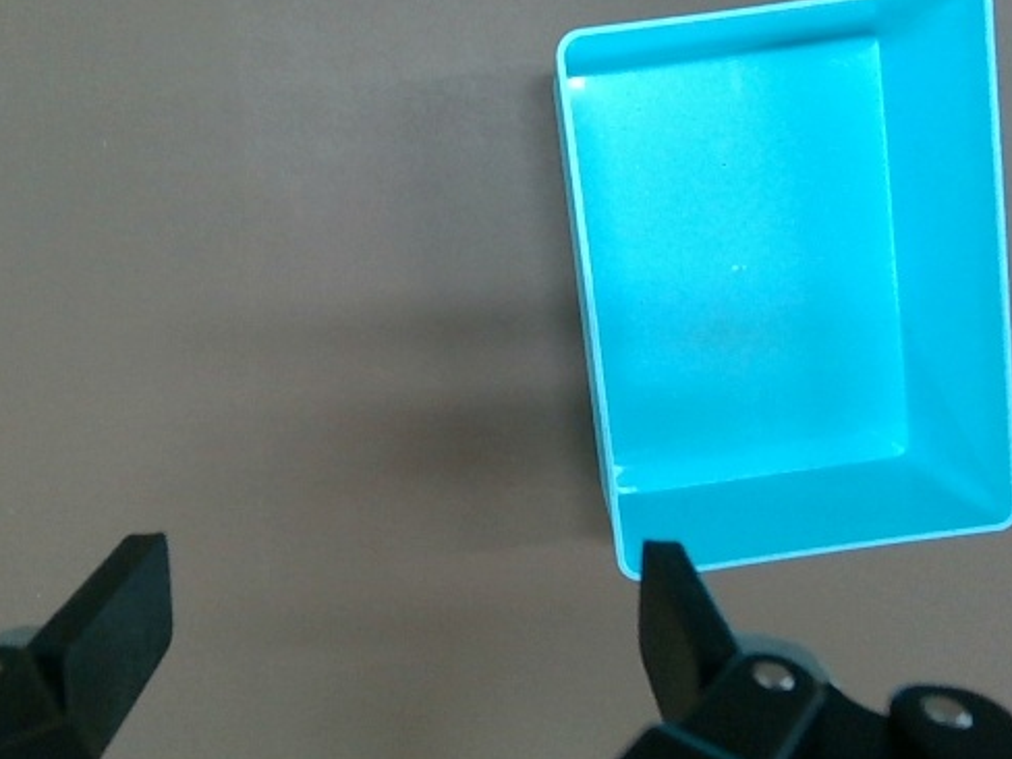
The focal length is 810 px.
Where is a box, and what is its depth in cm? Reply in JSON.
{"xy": [957, 268], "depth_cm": 49.1}
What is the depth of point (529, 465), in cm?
56.7
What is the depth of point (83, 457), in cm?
56.6
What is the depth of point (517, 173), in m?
0.55
